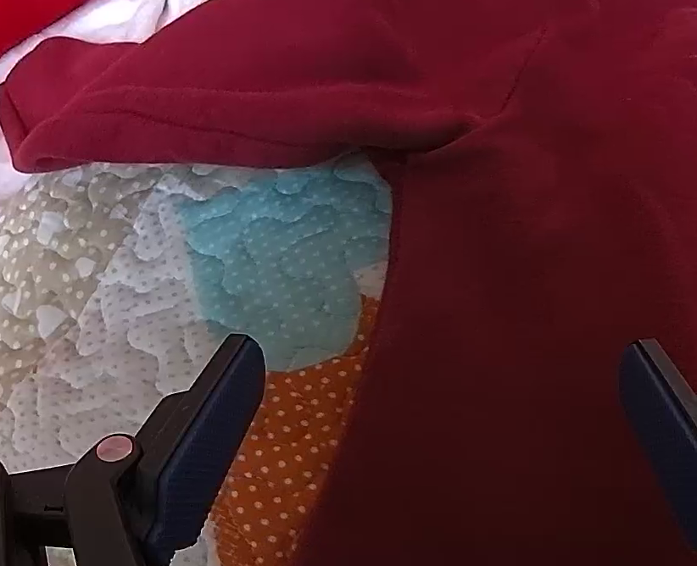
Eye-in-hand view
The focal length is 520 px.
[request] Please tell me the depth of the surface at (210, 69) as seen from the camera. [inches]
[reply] 6.8 inches
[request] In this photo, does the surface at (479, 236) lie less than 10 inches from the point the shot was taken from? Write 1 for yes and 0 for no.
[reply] 1
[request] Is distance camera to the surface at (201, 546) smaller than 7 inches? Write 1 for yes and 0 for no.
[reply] 1
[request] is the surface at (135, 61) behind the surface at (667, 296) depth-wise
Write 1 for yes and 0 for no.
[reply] 1
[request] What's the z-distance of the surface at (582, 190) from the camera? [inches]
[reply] 6.4 inches
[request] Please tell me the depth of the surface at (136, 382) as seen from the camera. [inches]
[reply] 6.6 inches
